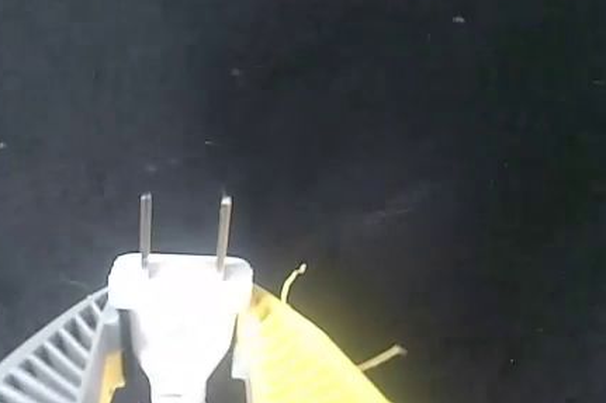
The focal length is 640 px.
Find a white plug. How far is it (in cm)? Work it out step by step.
Location: (180, 344)
Edges: (110, 292), (231, 337)
Span in the image = √((231 - 110)² + (337 - 292)²) = 129 px
Real span ≈ 2.5 cm
Distance = focal length · real span / span in the image = 640 · 2.5 / 129 = 12.4 cm
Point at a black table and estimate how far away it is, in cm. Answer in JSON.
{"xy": [454, 98], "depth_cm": 14.9}
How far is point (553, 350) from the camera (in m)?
0.177
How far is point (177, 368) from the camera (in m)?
0.123
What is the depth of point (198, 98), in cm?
14.9
